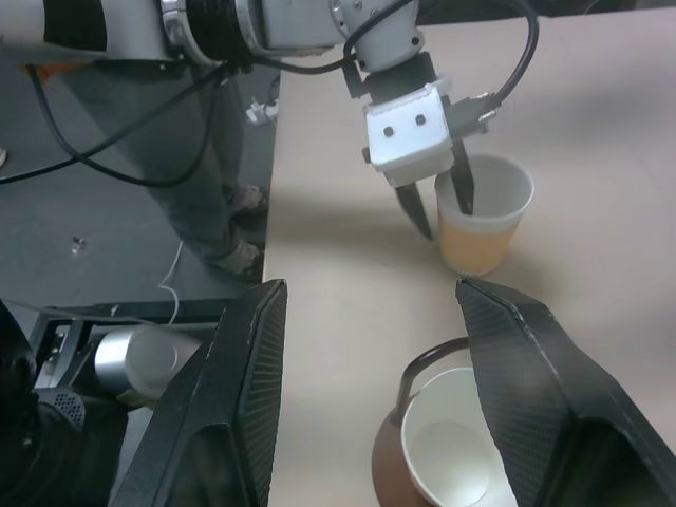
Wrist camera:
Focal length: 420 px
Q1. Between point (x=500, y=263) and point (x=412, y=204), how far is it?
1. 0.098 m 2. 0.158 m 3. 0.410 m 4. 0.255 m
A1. 1.

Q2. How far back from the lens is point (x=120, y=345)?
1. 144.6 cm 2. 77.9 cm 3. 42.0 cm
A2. 3.

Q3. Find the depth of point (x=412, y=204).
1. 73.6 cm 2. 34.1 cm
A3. 2.

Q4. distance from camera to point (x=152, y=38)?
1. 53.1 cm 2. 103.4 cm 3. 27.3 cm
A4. 3.

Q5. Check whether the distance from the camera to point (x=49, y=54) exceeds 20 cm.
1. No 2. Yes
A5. 2.

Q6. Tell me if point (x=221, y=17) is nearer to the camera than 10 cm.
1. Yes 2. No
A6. 2.

